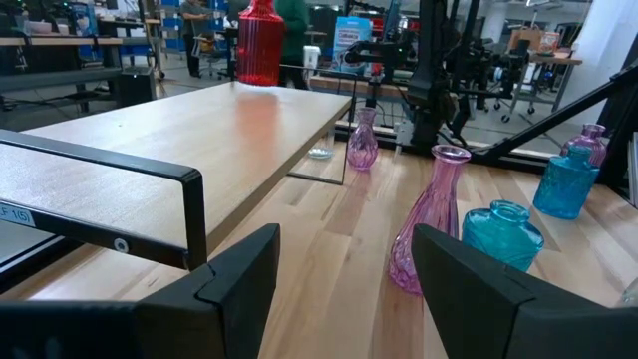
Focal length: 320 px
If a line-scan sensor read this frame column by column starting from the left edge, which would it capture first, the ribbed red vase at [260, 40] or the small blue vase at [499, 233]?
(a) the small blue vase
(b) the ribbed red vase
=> b
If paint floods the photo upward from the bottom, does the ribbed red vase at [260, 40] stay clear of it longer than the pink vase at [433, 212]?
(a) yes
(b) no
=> a
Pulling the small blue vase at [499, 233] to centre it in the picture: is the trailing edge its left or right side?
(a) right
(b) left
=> a
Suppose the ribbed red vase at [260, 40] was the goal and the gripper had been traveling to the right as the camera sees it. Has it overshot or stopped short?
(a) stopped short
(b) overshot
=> b
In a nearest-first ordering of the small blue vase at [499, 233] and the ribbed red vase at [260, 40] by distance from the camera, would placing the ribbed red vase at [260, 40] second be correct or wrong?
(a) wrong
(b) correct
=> b
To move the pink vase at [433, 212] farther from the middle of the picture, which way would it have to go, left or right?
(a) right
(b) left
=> a
